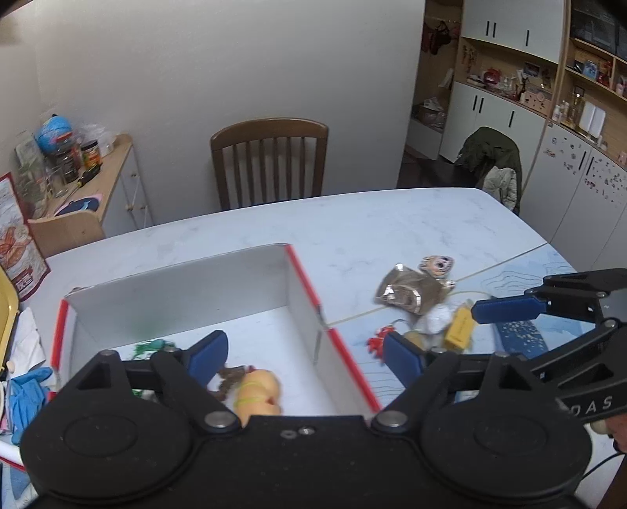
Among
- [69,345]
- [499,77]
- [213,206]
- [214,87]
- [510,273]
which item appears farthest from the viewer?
[499,77]

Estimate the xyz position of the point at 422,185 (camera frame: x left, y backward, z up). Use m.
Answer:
(-0.722, -1.696, 0.513)

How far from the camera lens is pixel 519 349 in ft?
1.12

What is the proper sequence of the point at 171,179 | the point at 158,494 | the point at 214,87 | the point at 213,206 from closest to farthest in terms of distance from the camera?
the point at 158,494
the point at 214,87
the point at 171,179
the point at 213,206

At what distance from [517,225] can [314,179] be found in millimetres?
792

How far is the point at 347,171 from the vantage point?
1.36 m

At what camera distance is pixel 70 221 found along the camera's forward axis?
17.02 inches

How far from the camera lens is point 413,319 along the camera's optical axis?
383 mm

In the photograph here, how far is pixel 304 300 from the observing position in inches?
11.63

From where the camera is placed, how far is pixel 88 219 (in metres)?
0.45

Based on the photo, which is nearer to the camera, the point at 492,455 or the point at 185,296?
the point at 492,455

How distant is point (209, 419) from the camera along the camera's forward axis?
0.06 m

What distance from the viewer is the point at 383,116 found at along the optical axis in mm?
1221

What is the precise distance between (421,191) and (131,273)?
65.2cm

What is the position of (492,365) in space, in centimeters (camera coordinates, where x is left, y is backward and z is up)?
(-6.0, -7.7, -3.2)

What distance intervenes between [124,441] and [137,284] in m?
0.28

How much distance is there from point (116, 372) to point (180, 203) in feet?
3.92

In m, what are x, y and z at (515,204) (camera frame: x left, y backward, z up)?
(-1.117, -1.258, 0.335)

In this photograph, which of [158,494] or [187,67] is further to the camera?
[187,67]

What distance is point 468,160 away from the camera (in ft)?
5.10

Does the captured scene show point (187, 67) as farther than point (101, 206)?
Yes

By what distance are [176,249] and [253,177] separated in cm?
71.2

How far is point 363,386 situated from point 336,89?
1.19m
